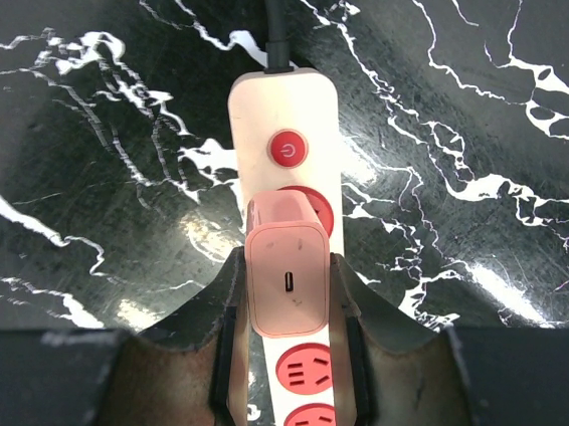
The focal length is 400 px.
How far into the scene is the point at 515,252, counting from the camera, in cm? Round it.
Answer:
23 cm
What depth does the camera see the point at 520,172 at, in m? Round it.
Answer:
0.21 m
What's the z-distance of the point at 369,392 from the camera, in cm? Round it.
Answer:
5 cm
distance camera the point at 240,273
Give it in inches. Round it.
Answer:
5 in
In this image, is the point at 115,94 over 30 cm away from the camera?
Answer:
no
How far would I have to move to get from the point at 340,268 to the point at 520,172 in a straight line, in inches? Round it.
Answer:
6 in
